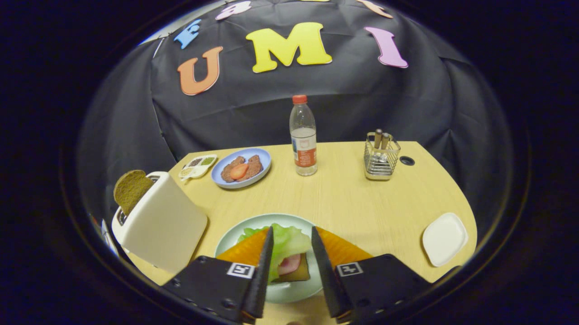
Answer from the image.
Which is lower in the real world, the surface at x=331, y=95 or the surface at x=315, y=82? The surface at x=331, y=95 is lower.
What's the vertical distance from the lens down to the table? The camera is at 26.4 centimetres.
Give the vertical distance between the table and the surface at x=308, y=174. It's 0.0 centimetres up.
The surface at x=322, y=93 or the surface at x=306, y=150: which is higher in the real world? It's the surface at x=322, y=93.
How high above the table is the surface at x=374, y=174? It's 1.7 centimetres up.
